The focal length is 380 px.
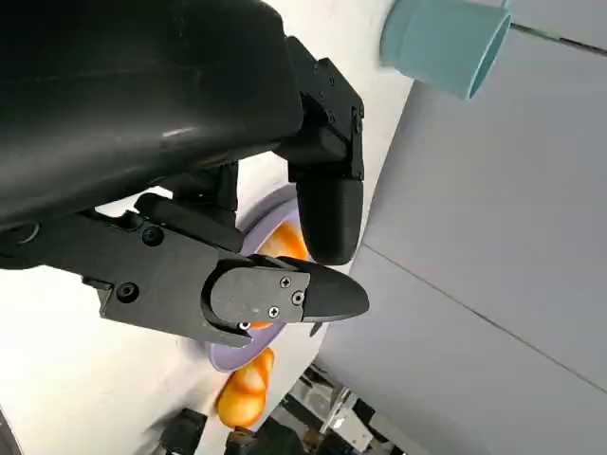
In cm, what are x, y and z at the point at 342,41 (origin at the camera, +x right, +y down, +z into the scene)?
(2.6, -14.2, 28.0)

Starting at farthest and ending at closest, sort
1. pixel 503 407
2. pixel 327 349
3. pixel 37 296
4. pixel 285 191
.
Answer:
pixel 327 349 → pixel 503 407 → pixel 285 191 → pixel 37 296

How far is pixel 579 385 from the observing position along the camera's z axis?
48.9 centimetres

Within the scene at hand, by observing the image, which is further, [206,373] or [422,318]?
[422,318]

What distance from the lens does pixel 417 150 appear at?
0.513 metres

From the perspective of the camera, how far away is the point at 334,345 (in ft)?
2.431

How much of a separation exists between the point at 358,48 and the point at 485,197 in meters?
0.277

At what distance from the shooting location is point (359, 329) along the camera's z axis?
0.688m

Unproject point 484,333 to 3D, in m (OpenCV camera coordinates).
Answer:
(0.258, 0.154, 0.546)

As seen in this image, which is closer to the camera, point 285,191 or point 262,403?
point 285,191

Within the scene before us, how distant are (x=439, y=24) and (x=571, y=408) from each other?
531 mm

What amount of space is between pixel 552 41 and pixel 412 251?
0.312m

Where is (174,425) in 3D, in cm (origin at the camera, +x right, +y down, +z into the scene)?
(-12.8, 18.7, 35.2)

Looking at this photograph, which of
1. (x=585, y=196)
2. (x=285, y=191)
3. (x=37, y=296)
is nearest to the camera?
(x=37, y=296)

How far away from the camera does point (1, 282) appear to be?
0.154 meters

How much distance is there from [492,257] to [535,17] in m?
0.287

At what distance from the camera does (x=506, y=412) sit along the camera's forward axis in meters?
0.568

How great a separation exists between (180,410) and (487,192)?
1.440ft

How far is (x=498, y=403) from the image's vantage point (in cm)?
57.2

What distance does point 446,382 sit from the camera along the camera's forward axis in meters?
0.616

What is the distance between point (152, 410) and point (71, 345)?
0.497ft

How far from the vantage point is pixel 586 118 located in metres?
0.395

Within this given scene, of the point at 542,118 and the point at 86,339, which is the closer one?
the point at 86,339
